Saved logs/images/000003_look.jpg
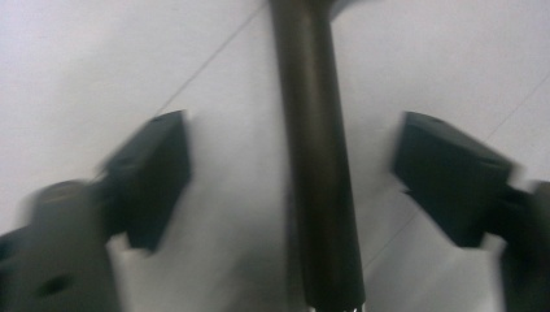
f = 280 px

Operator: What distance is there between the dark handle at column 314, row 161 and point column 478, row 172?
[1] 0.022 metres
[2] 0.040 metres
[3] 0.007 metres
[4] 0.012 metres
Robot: 2
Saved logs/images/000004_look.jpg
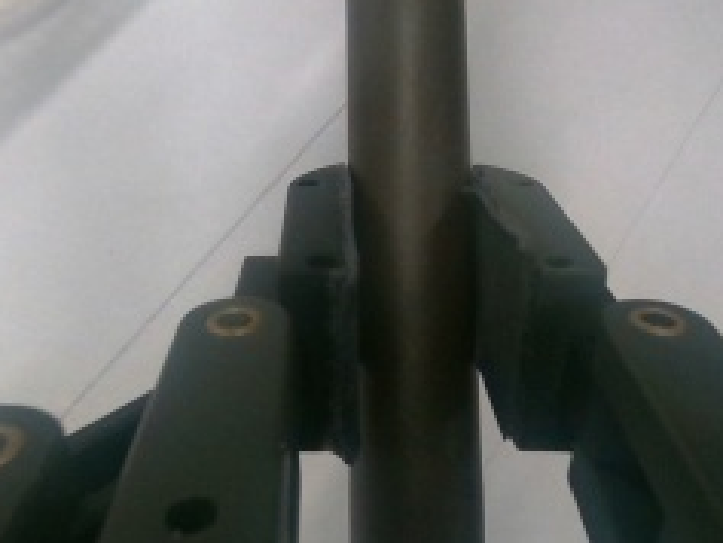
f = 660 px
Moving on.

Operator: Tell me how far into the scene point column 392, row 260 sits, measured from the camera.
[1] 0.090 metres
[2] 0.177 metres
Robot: 1
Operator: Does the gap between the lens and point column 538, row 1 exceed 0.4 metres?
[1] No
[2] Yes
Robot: 1
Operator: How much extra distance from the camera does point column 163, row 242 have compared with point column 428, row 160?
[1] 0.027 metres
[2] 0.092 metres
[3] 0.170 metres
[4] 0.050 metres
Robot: 2
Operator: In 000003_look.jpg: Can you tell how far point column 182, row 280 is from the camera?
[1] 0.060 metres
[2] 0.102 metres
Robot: 2
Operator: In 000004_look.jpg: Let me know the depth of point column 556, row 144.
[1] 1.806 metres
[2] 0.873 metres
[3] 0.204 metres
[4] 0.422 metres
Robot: 3
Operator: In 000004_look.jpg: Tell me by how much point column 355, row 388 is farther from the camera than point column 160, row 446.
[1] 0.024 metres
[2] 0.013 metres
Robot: 1
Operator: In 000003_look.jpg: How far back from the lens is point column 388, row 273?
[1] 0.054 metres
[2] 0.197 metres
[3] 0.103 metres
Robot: 3
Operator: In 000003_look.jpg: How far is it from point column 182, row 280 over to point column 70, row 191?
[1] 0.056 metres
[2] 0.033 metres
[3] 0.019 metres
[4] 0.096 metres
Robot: 1
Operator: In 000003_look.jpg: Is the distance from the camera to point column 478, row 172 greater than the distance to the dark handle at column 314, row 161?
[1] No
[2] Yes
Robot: 1
